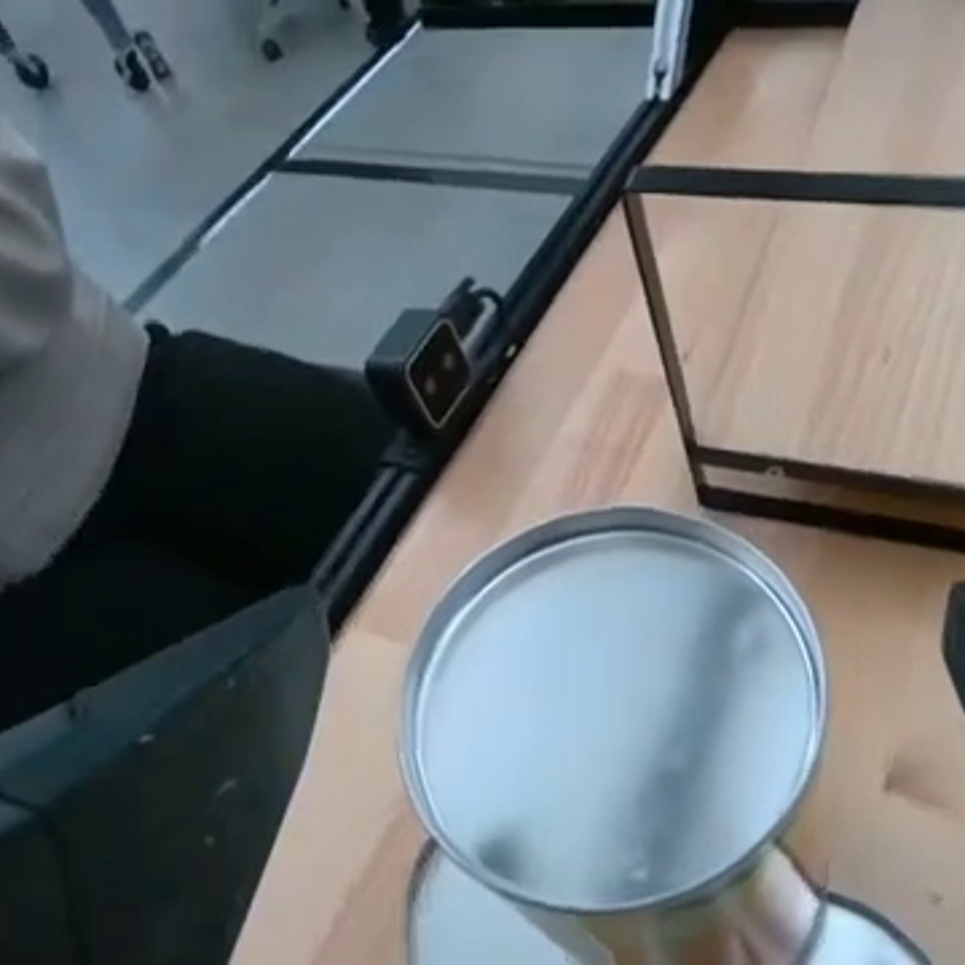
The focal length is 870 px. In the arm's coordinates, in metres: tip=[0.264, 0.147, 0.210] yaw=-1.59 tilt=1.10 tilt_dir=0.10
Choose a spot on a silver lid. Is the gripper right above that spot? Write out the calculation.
Silver lid: pixel (612, 725)
Going straight down, the gripper lands at: (685, 729)
Offset right in the image ≈ -0.011 m
Offset up in the image ≈ 0.003 m
Image right, in the arm's axes = (cos(yaw), sin(yaw)) = (cos(-1.59), sin(-1.59)) = (-0.019, -1.000)
Image up, in the arm's axes = (-sin(yaw), cos(yaw)) = (1.000, -0.019)
Move = offset right × image right + offset up × image up = -0.011 × (-0.019, -1.000) + 0.003 × (1.000, -0.019) = (0.003, 0.011) m
Goal = tip + move = (0.264, 0.147) + (0.003, 0.011) = (0.267, 0.158) m
Length of the move = √(0.003² + 0.011²) = 0.011 m
Lined up (within 0.02 m)? 0.011 < 0.02, so yes
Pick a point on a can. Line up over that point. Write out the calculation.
Can: pixel (470, 926)
Going straight down, the gripper lands at: (685, 729)
Offset right in the image ≈ -0.080 m
Offset up in the image ≈ 0.010 m, after correcting for the viewing angle (in raw pixels, the point is below the landing spot)
Image right, in the arm's axes = (cos(yaw), sin(yaw)) = (cos(-1.59), sin(-1.59)) = (-0.019, -1.000)
Image up, in the arm's axes = (-sin(yaw), cos(yaw)) = (1.000, -0.019)
Move = offset right × image right + offset up × image up = -0.080 × (-0.019, -1.000) + 0.010 × (1.000, -0.019) = (0.012, 0.080) m
Goal = tip + move = (0.264, 0.147) + (0.012, 0.080) = (0.276, 0.227) m
Length of the move = √(0.012² + 0.080²) = 0.081 m
Lined up before the move (within 0.02 m)? 0.081 ≥ 0.02, so no
